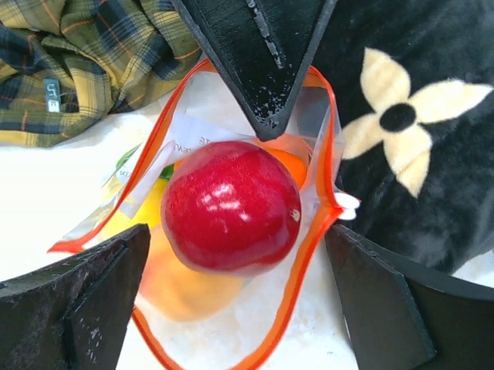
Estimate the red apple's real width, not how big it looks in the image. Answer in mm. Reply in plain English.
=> Edge to edge, the red apple spans 69 mm.
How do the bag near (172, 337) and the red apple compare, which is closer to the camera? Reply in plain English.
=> From the camera's viewpoint, the closer of the bag near (172, 337) and the red apple is the red apple.
